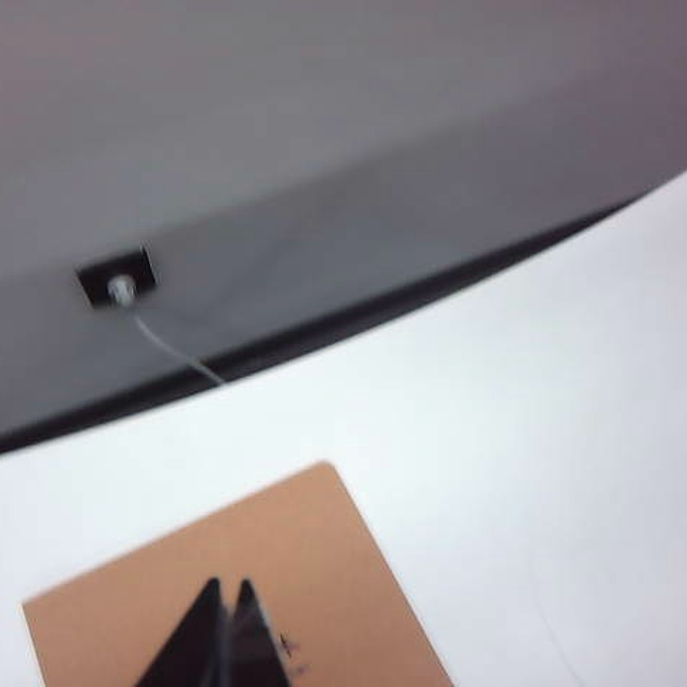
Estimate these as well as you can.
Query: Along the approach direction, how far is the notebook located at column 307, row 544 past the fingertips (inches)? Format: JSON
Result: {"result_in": 7.7}
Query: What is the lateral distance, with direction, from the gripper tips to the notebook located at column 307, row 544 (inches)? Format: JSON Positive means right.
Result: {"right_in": 0.7}
